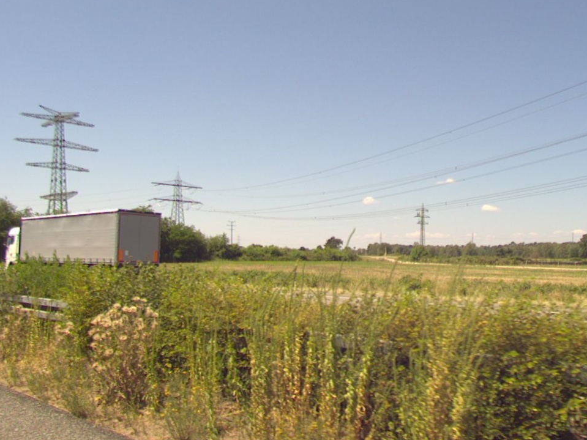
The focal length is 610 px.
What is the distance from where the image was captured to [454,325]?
1391 cm

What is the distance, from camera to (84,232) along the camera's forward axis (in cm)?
3728

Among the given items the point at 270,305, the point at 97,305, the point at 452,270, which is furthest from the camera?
the point at 97,305

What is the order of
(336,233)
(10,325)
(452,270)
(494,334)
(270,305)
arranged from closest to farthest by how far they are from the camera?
(452,270), (336,233), (270,305), (10,325), (494,334)

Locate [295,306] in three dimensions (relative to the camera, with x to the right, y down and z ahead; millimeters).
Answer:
(29, 852, 6158)

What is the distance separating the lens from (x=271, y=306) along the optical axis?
21.1 feet

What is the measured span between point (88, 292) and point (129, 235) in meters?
26.4

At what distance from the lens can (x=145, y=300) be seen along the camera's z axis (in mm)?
7186

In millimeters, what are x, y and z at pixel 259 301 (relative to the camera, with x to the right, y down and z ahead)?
(-310, 767, 5969)

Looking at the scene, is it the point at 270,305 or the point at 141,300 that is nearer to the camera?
the point at 270,305

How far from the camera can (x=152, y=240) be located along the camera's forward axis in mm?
33182

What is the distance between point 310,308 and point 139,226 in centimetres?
2748

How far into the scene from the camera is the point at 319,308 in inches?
239

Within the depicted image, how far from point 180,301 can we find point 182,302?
0.41ft

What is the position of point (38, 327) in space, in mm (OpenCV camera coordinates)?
(-3990, 1655, 10177)

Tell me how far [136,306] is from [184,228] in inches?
1077

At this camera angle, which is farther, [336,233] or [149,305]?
[149,305]

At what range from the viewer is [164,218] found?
33.7 m

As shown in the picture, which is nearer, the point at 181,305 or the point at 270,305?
the point at 270,305

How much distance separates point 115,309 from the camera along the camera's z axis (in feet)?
24.9

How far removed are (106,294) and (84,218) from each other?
3084 centimetres

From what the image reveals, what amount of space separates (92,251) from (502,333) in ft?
94.5

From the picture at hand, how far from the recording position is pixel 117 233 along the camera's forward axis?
34.1 metres
